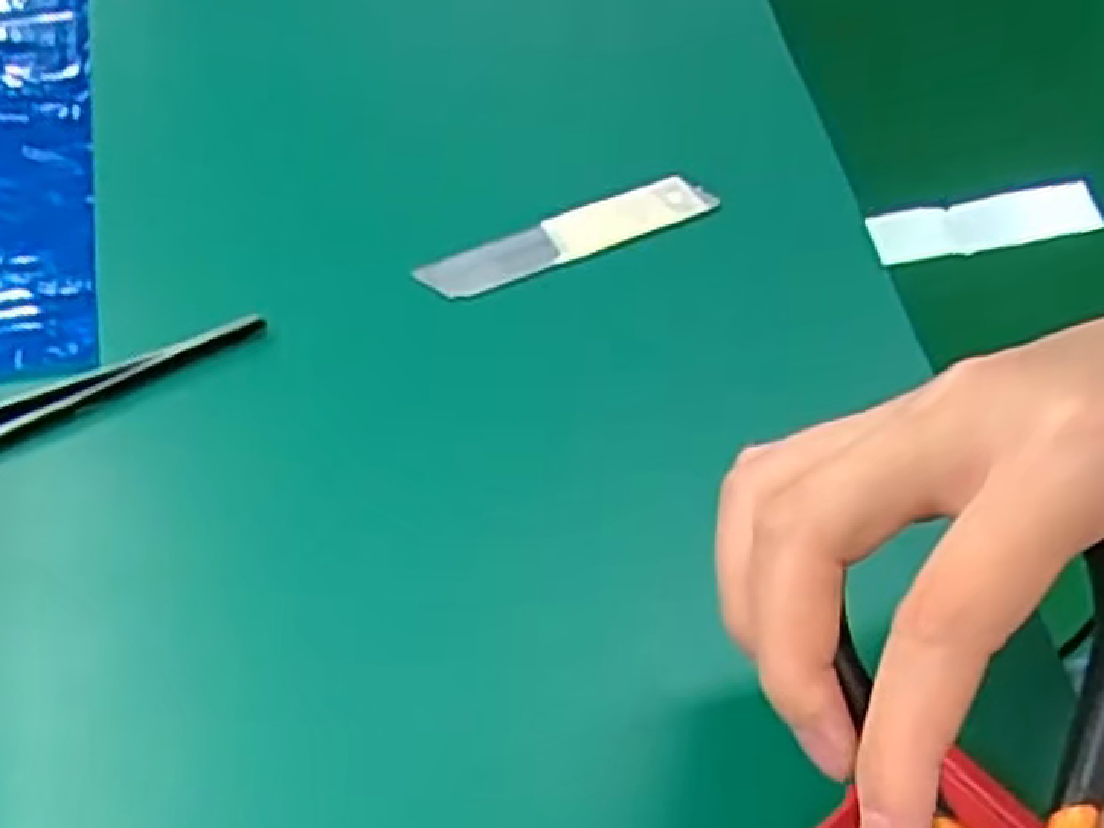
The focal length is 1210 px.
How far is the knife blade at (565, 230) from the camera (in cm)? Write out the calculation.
Edges: (427, 288), (703, 188)
True size ≈ 9.6 cm
Size in the image = √((703 - 427)² + (288 - 188)²) = 294 px
Depth = focal length × true size / size in the image = 1210 × 9.6 / 294 = 39.5 cm
